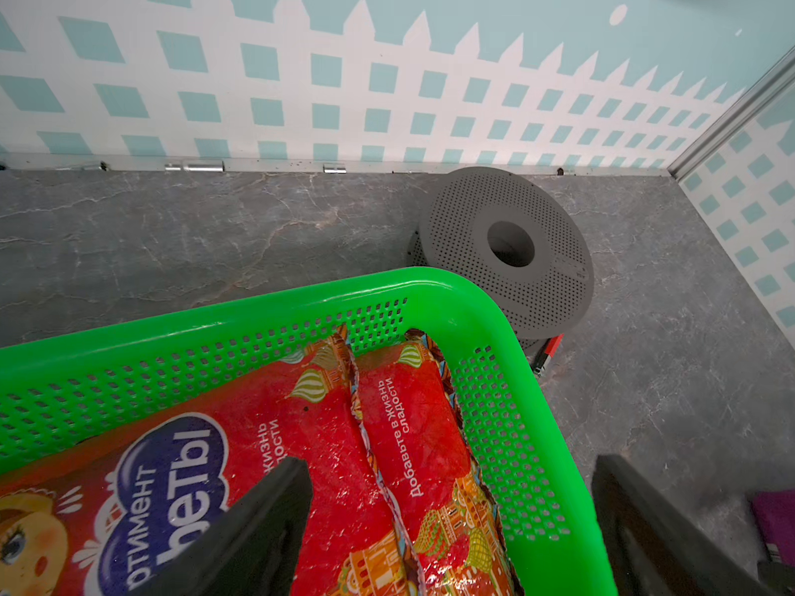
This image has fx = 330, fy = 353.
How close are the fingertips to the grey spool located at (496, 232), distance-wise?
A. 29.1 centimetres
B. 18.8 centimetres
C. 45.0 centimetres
A

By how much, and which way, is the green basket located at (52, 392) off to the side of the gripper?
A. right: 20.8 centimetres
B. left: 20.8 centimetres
B

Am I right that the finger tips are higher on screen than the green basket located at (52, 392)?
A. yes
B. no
B

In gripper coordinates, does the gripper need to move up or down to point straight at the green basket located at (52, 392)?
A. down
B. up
A

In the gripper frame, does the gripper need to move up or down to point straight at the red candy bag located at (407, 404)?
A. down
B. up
A

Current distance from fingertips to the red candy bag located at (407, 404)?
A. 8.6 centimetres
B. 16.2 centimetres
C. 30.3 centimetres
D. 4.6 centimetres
B

